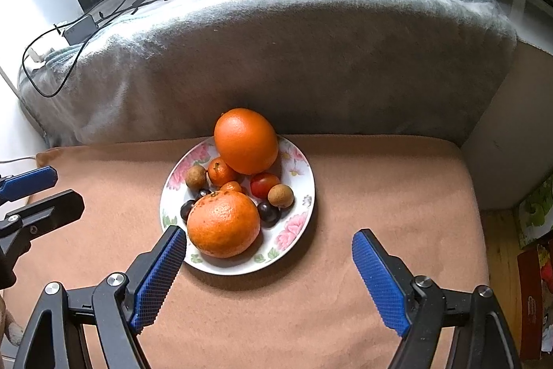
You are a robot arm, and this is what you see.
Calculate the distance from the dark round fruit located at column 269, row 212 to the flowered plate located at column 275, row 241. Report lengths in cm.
approx. 3.3 cm

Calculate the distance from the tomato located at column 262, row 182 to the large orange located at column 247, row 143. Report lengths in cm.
approx. 4.8 cm

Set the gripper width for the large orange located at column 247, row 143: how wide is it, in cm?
approx. 6.2 cm

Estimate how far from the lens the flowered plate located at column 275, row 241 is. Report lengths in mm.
approx. 234 mm

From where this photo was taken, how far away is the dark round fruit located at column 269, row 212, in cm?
approx. 25.3 cm

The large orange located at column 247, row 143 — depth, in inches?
approx. 9.6 in

